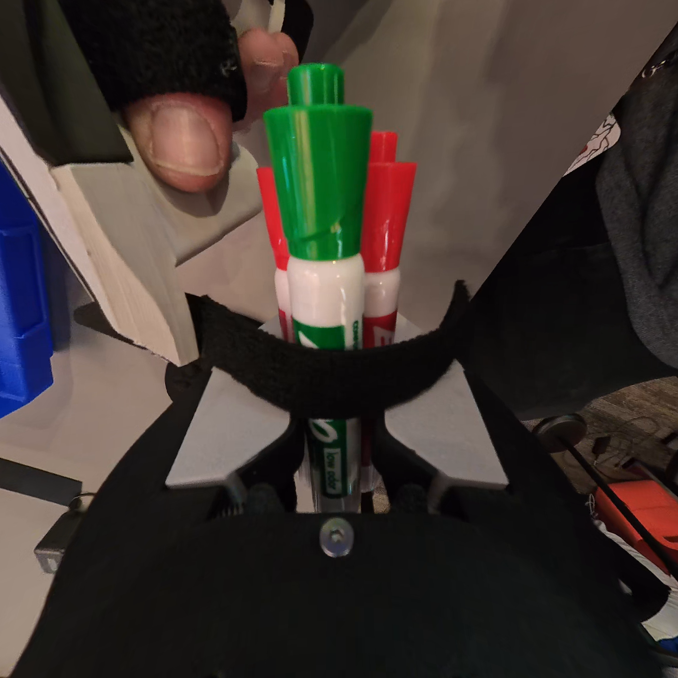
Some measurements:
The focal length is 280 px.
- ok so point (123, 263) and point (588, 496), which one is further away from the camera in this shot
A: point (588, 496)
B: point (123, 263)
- A
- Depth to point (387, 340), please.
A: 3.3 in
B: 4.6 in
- A
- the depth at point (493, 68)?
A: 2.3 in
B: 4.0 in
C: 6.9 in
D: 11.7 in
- C
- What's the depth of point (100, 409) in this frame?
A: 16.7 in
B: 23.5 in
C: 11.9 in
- C
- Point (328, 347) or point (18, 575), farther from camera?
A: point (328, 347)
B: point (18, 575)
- B
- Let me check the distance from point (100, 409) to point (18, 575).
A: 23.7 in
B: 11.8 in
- A
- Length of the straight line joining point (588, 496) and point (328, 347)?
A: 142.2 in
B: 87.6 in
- B
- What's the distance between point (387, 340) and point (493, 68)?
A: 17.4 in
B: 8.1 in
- B
